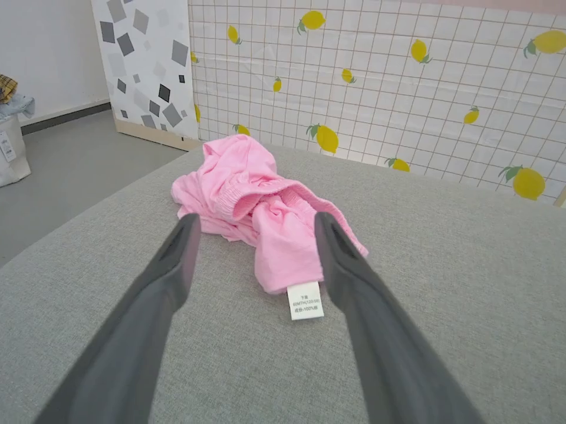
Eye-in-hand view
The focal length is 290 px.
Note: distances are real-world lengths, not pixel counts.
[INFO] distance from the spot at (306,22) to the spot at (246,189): 78.0cm
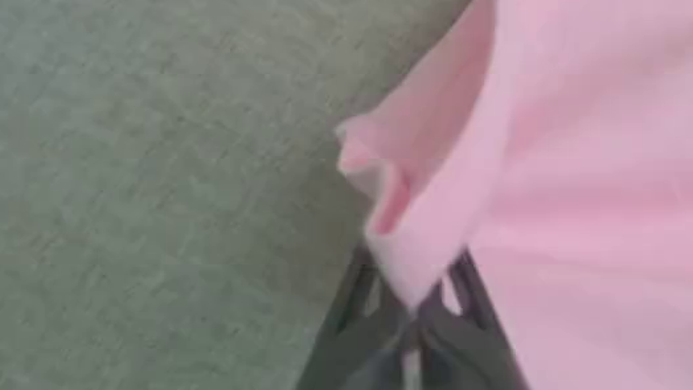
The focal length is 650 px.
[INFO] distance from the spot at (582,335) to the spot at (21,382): 12.9cm
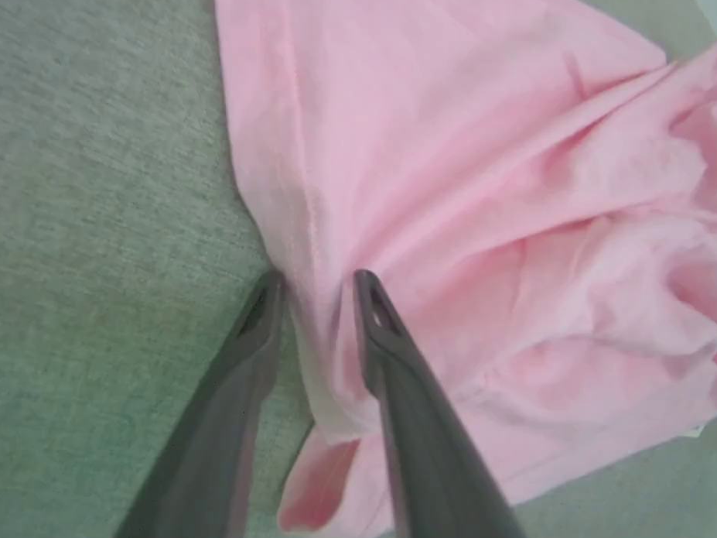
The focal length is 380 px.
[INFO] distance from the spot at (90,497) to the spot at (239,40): 12.9cm
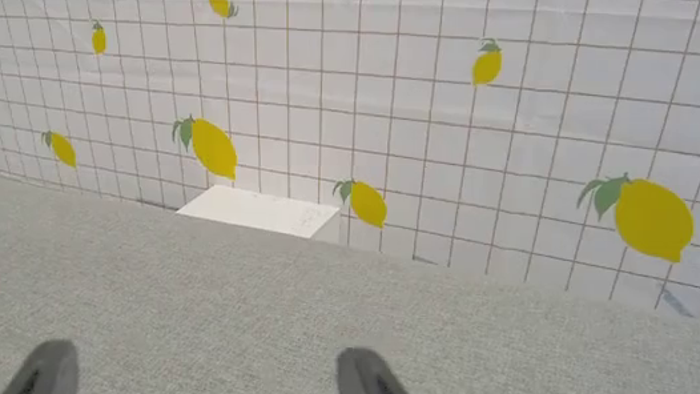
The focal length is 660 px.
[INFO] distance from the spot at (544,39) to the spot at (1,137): 90.4cm
